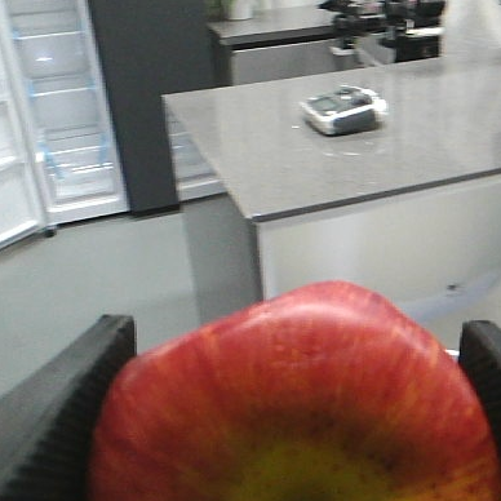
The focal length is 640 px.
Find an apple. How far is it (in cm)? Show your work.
Location: (309, 412)
Opposite edges: (102, 408), (480, 408)
Size in the image = 480 - 102 = 378 px
True size ≈ 5.8 cm
Distance from the camera = focal length * true size / size in the image = 640 * 5.8 / 378 = 9.8 cm
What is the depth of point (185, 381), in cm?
9.5
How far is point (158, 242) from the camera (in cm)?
287.6
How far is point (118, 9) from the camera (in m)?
2.741
